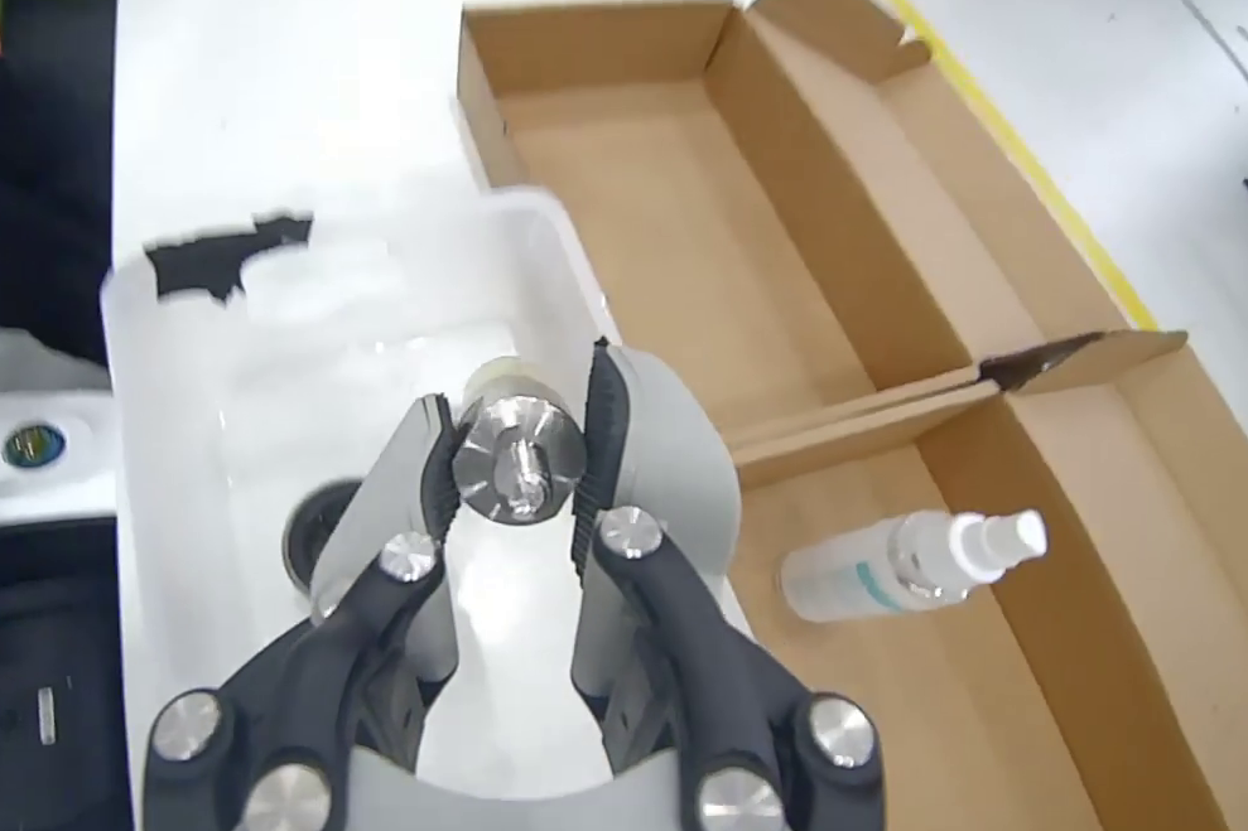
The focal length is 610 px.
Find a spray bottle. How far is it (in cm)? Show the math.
Position in the image: (907, 556)
Opposite edges: (903, 515), (925, 611)
Apparent size = sqrt((925 - 903)**2 + (611 - 515)**2) = 98 px
Real size ~ 4.0 cm
Depth = focal length * real size / apparent size = 610 * 4.0 / 98 = 24.9 cm
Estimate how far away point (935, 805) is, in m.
0.29
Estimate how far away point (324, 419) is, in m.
0.32
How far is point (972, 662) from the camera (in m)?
0.32
